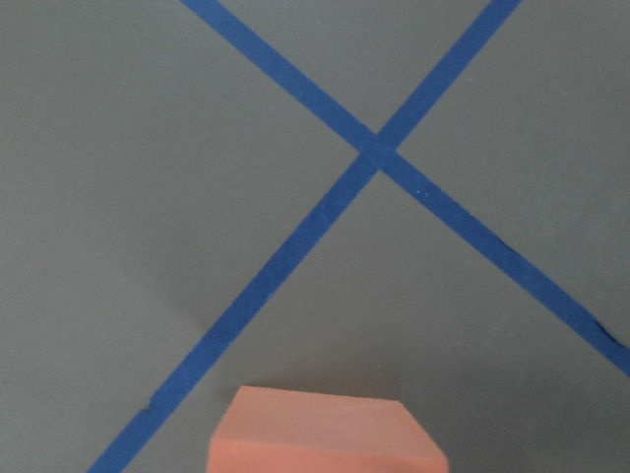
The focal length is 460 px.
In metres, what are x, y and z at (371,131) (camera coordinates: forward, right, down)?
(0.189, 0.023, -0.044)

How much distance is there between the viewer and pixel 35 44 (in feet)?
0.608

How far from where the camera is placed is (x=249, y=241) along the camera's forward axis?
18.3 cm

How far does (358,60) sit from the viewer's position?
0.629 ft

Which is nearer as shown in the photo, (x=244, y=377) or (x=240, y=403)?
(x=240, y=403)

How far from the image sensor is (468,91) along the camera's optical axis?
0.193 meters

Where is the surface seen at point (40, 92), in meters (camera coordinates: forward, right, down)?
(0.184, -0.111, -0.059)

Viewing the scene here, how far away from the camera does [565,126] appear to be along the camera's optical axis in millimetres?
194

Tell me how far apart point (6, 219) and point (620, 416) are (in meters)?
0.258

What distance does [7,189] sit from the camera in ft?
0.591

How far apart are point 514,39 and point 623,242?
0.320 feet

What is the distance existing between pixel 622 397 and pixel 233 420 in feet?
0.519

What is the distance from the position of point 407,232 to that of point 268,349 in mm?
73

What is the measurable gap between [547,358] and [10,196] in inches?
8.84

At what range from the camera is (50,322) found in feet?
0.580

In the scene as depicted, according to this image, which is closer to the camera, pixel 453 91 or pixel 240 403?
pixel 240 403

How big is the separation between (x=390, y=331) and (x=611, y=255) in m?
0.099

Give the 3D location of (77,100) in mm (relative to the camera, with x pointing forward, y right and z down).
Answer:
(184, -96, -56)

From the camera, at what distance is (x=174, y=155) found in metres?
0.184

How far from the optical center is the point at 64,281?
0.585 ft

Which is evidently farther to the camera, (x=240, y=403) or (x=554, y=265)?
(x=554, y=265)
